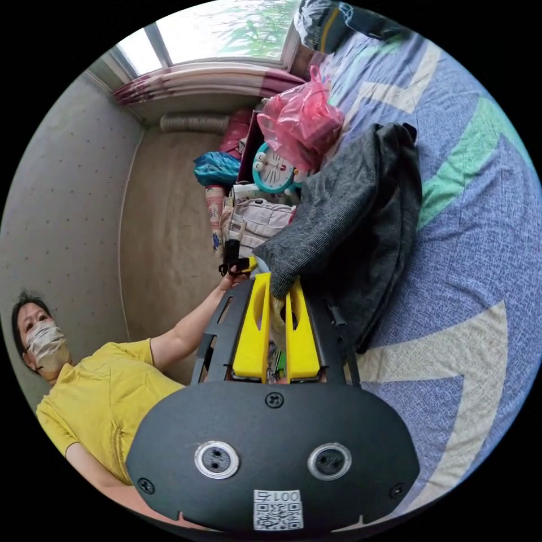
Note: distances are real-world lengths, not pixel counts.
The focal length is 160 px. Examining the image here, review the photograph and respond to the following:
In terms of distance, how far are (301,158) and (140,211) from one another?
6.186 feet

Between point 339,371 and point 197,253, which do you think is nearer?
point 339,371

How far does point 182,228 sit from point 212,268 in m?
0.53

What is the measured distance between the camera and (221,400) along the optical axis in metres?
0.04

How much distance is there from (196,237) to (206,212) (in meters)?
0.27

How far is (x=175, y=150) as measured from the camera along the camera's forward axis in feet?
3.97

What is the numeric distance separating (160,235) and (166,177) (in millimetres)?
637

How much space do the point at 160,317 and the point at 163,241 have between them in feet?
3.11

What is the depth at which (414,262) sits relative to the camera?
165 mm

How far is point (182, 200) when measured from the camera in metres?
1.38

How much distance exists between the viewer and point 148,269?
1530mm

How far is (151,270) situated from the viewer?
1.54 metres

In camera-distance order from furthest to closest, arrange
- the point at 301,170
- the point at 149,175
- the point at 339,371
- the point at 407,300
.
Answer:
the point at 149,175
the point at 301,170
the point at 407,300
the point at 339,371

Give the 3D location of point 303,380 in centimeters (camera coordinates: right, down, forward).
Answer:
(1.3, 4.3, 5.8)

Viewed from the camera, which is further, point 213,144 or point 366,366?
point 213,144

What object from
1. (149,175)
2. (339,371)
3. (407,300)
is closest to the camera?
(339,371)

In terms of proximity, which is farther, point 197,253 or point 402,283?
point 197,253

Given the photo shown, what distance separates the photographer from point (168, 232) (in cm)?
145.3

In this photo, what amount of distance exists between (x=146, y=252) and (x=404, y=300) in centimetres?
211.1

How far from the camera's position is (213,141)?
1.24 meters

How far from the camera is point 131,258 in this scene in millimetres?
1464

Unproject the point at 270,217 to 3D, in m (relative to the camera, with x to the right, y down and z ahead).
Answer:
(-0.013, -0.226, 0.577)

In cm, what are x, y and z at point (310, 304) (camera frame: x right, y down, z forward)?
(2.1, 1.6, 8.9)
